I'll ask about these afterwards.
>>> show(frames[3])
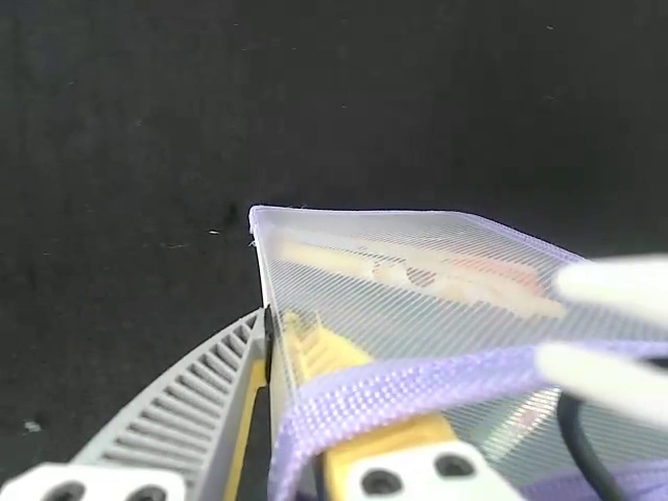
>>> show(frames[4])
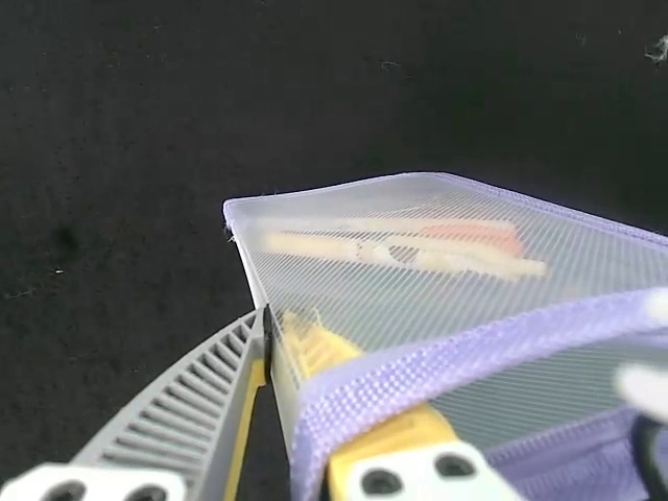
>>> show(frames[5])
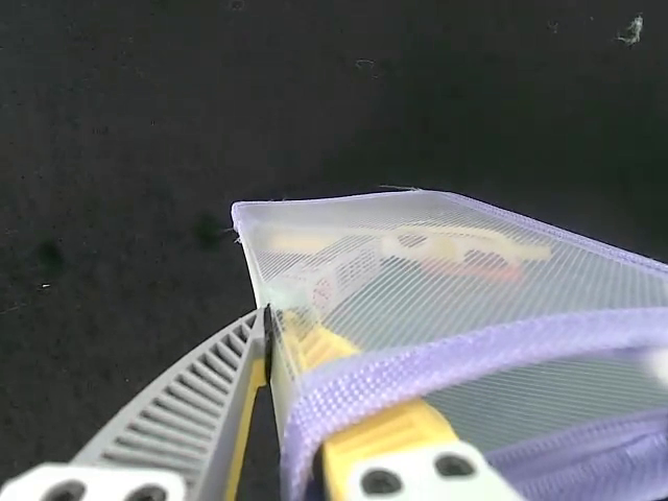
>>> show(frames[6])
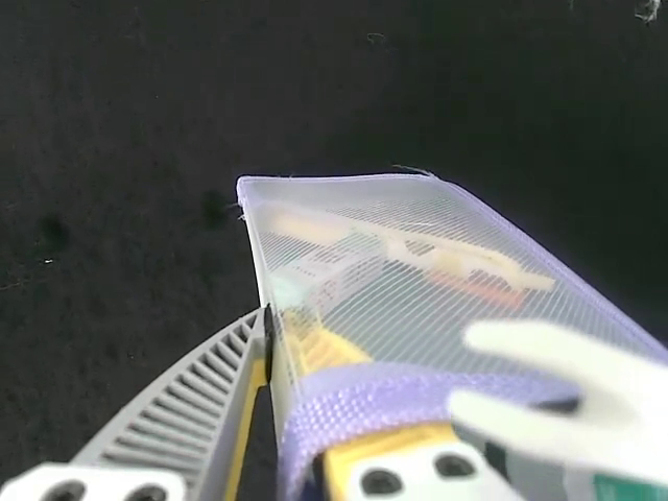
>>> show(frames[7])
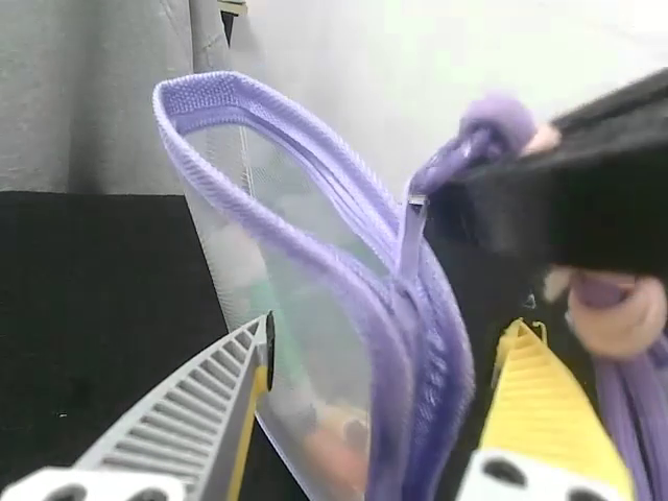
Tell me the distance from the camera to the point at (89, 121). approx. 49.6 centimeters
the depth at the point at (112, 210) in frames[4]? approx. 31.9 centimeters
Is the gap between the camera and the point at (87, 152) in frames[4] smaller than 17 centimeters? no
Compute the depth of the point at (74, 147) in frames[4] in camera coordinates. approx. 32.3 centimeters
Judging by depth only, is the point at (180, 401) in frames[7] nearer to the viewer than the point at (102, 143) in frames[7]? yes
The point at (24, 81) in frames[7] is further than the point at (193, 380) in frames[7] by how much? approx. 35.1 centimeters
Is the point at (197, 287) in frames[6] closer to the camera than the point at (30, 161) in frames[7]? yes
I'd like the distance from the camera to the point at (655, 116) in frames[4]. approx. 34.3 centimeters
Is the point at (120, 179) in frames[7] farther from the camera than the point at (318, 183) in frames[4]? yes
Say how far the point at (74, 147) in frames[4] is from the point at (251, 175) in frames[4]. approx. 12.1 centimeters
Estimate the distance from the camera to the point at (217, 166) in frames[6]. approx. 31.6 centimeters
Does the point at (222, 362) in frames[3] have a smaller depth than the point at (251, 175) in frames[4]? yes
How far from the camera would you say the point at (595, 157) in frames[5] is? approx. 33.9 centimeters
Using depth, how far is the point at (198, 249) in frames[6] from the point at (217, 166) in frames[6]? approx. 5.8 centimeters
